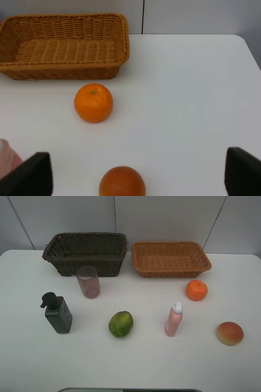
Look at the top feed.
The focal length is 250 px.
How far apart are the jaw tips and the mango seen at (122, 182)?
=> 221 millimetres.
